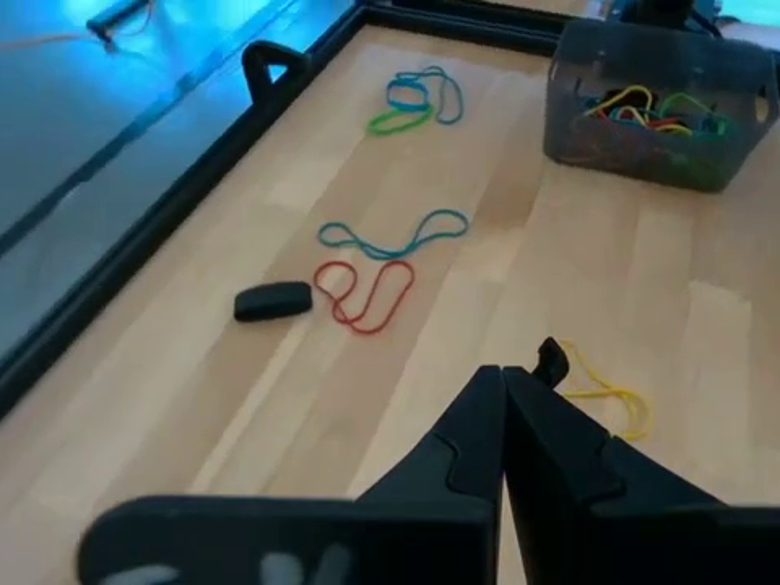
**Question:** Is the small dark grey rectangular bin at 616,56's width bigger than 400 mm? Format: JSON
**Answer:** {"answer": false}

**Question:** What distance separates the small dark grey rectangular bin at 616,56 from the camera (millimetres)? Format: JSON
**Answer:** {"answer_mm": 544}

